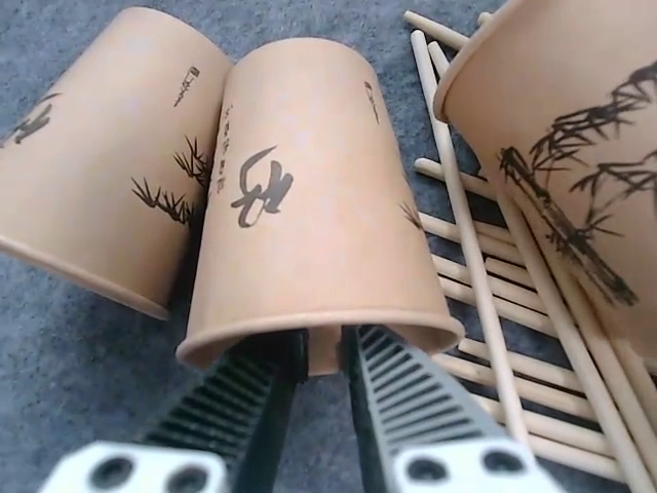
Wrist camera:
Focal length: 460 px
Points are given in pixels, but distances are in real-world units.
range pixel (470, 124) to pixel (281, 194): 5.5 centimeters
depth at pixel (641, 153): 9.5 centimeters
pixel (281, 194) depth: 10.7 centimeters
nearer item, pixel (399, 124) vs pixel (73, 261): pixel (73, 261)
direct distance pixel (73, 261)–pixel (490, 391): 12.6 centimeters
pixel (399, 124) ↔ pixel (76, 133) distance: 10.9 centimeters
